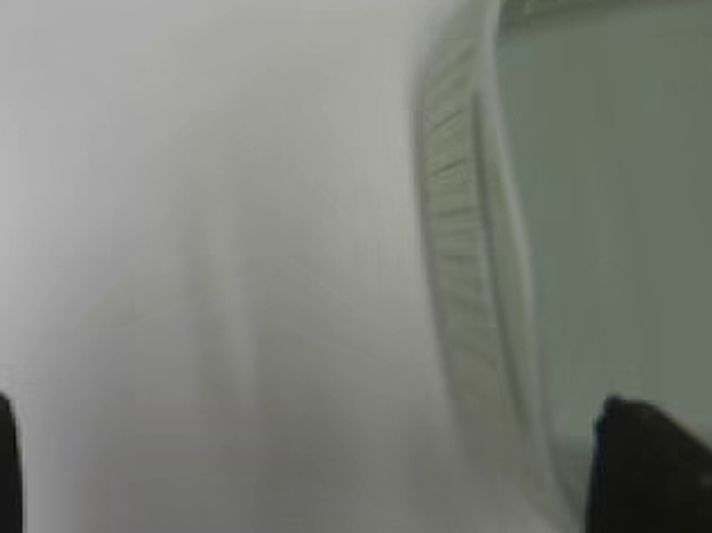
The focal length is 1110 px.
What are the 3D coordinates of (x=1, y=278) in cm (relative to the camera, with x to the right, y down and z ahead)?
(-9.8, 0.4, 30.2)

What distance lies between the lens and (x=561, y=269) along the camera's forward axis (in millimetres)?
341

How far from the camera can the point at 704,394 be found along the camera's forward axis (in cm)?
34.9

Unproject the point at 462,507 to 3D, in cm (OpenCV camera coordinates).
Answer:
(3.0, 6.9, 33.3)

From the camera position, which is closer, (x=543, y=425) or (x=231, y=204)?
(x=543, y=425)

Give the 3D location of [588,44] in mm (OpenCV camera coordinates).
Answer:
(72, -69, 346)

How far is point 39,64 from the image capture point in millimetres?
305

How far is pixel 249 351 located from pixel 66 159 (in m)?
0.07

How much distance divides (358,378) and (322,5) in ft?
0.36

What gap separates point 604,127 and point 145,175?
5.56 inches

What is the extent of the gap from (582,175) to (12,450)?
0.26 metres

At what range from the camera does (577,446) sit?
13.31 inches

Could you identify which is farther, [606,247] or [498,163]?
[606,247]

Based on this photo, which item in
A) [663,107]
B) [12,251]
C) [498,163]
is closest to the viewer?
[498,163]

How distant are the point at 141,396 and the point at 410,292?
8.4cm

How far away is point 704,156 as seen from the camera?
0.35 metres

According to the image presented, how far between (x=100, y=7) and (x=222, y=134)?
50 millimetres

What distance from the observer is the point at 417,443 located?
33.0cm

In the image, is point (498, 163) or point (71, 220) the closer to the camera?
point (498, 163)

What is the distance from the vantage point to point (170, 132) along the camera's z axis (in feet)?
1.03

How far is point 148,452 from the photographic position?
311 millimetres

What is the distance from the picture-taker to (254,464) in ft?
1.04

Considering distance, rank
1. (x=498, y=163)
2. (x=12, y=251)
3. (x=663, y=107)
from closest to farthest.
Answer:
(x=498, y=163), (x=12, y=251), (x=663, y=107)
